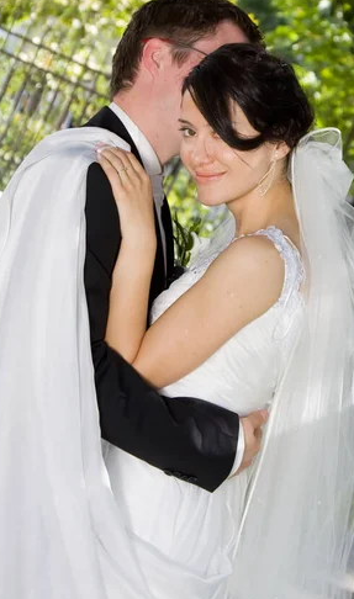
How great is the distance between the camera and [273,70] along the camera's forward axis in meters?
3.11

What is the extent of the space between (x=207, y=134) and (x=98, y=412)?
74 cm

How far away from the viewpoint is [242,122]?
3119 mm

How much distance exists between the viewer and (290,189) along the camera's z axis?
331 cm

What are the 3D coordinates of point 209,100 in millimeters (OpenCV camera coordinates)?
(78, -486, 3098)

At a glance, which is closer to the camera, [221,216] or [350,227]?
[350,227]

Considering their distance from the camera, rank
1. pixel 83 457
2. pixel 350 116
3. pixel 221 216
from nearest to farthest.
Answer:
pixel 83 457 < pixel 221 216 < pixel 350 116

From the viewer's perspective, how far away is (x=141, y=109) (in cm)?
334

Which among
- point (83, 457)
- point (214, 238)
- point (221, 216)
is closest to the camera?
point (83, 457)

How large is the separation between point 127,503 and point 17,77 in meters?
9.12

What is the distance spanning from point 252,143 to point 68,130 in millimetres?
465

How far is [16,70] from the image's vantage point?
11749 mm

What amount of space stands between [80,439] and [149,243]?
0.49m

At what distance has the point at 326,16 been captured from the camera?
15148 mm

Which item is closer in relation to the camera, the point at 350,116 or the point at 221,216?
the point at 221,216

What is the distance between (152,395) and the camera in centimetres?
298

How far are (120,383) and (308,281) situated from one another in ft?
1.78

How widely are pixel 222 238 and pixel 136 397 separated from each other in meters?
0.92

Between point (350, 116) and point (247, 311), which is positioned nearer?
point (247, 311)

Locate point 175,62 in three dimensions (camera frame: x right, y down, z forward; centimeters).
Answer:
(0, -61, 328)

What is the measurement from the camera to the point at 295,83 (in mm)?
3176

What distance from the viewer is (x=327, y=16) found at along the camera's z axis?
15202 mm

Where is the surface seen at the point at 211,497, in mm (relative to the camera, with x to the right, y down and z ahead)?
(87, 498, 3191)
